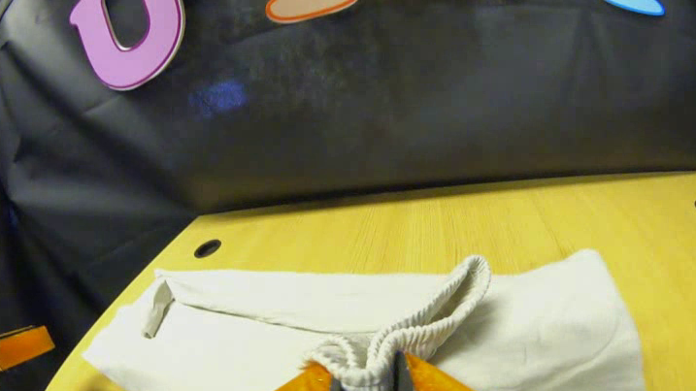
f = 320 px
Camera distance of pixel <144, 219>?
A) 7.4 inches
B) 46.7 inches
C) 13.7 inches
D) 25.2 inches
D)
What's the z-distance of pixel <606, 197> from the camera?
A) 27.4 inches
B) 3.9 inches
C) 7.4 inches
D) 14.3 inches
D)
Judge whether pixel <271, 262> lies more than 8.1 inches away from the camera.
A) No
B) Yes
B)
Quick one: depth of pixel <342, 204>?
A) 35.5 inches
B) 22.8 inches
B)
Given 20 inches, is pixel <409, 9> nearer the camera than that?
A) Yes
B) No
A)
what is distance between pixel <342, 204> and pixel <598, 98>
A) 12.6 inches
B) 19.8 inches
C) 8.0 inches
B)
